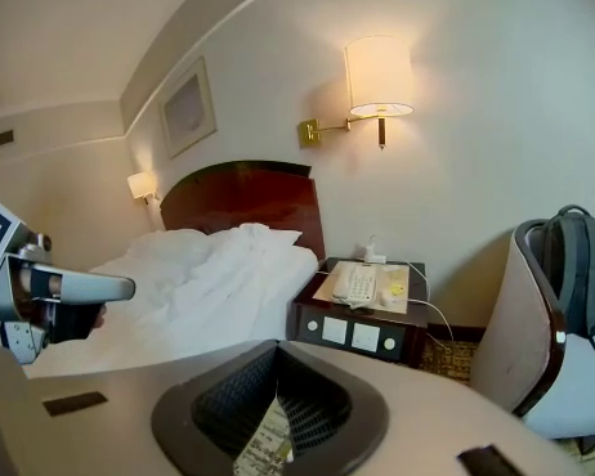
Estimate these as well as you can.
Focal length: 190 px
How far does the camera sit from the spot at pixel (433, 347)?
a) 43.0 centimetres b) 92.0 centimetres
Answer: b)
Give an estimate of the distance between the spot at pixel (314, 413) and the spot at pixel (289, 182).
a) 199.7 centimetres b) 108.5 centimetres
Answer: b)
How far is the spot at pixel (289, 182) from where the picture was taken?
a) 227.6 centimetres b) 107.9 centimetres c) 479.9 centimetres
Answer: b)
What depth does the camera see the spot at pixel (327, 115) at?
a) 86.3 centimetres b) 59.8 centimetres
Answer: a)
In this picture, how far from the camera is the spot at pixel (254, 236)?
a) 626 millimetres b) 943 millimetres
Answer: b)
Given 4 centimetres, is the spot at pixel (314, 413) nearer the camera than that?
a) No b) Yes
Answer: a)
